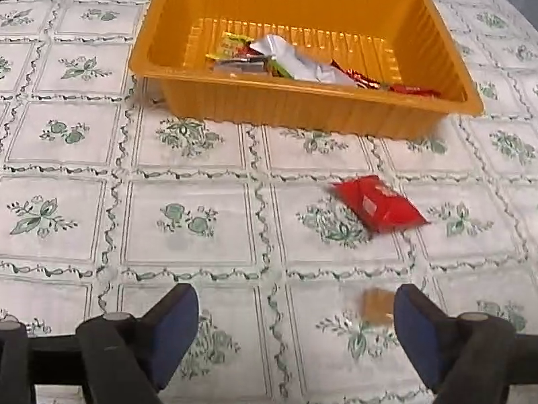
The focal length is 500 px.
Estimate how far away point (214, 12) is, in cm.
50.3
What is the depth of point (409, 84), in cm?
47.6
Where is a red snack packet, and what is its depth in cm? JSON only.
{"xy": [383, 209], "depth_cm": 32.9}
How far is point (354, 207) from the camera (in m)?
0.35
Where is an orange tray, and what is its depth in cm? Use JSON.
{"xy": [383, 29], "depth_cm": 52.7}
